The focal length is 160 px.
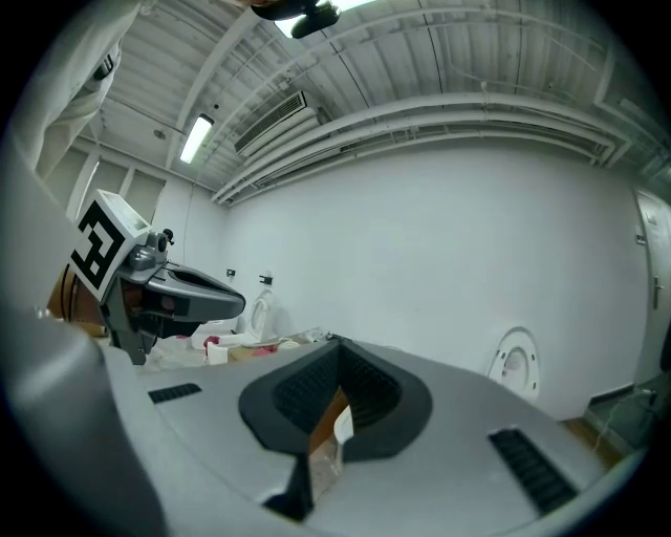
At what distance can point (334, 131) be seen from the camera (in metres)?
1.392

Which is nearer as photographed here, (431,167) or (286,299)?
(431,167)

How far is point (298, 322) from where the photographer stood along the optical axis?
1.561 m

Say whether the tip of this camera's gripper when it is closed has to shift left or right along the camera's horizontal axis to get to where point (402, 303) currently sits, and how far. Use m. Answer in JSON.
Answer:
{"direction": "right", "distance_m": 0.466}

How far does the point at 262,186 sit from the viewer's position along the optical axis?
7.786 ft

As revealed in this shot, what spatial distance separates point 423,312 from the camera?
1028 millimetres

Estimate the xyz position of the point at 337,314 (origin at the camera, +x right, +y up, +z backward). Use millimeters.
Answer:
(-30, -448, -1361)

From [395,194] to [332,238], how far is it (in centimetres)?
71.5

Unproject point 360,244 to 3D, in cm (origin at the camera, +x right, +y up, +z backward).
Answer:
(17.3, 16.6, -137.7)

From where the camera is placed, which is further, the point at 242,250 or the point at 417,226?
the point at 242,250

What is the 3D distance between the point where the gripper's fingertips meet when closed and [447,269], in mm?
1174

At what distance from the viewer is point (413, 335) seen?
40.40 inches

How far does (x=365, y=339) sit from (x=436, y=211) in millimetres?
1165

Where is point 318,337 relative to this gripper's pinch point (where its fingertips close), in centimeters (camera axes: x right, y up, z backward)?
(-18.0, -56.5, -114.1)

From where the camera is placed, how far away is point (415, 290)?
1084mm

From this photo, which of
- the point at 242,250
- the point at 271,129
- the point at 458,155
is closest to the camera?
the point at 458,155

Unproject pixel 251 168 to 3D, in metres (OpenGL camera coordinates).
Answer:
(-1.240, 1.324, -1.825)

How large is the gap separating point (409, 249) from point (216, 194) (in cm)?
364.4

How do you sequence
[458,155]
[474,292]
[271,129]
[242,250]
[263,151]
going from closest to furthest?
[474,292] → [458,155] → [271,129] → [263,151] → [242,250]

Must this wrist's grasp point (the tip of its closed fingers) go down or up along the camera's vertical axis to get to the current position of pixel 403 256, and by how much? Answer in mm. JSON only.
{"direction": "up", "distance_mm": 109}

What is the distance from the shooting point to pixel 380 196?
4.478ft

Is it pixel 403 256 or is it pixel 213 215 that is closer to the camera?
pixel 403 256

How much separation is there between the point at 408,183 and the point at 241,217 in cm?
297.9

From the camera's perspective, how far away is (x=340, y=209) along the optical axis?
156.3cm

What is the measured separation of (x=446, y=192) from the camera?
1.073 meters

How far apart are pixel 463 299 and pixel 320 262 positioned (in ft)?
4.126

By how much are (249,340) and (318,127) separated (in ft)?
7.429
